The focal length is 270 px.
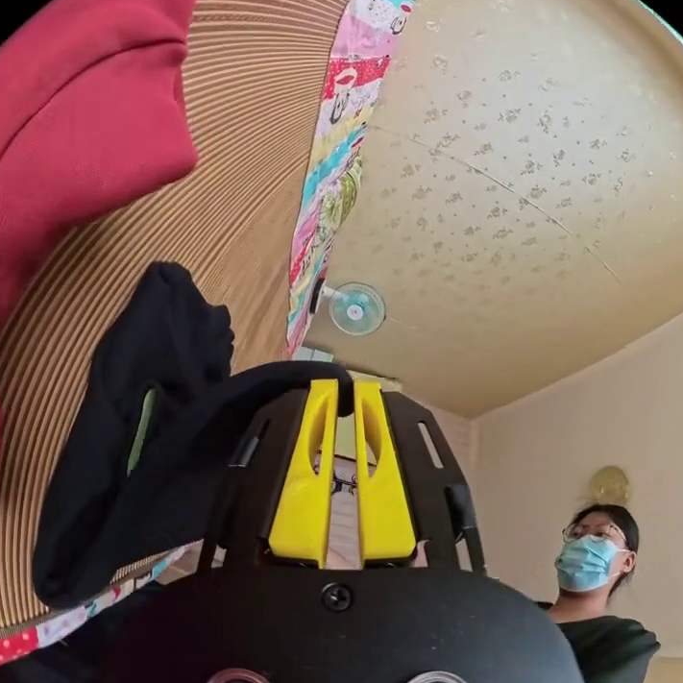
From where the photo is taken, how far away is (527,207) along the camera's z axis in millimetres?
1019

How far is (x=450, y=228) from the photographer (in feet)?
4.01

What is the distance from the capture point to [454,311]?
1672 millimetres

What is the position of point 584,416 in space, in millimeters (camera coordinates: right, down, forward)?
(2015, 531, 1617)

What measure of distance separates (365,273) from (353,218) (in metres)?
0.37

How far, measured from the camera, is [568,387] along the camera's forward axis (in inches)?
74.17

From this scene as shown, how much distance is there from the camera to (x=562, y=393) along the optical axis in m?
1.92

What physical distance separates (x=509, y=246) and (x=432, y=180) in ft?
1.74

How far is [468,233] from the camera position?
1226 mm

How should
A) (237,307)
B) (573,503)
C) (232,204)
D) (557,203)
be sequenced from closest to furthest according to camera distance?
1. (232,204)
2. (237,307)
3. (557,203)
4. (573,503)

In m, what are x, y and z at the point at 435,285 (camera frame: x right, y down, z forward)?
(0.552, -0.342, 1.544)

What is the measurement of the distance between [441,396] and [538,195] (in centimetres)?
210.2

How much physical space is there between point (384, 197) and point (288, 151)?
0.87m

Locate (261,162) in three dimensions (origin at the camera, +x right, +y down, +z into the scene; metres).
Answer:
(-0.117, -0.267, 0.349)

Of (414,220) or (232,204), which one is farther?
(414,220)

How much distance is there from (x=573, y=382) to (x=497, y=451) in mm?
1089

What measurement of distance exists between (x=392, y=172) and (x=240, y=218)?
0.96m

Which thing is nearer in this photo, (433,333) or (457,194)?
(457,194)

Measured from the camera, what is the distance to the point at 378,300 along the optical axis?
1.48 meters

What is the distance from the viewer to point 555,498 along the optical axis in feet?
5.06

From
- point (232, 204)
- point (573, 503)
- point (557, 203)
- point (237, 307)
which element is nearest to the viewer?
point (232, 204)

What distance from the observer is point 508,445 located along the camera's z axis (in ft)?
7.56

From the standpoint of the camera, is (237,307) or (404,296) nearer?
(237,307)
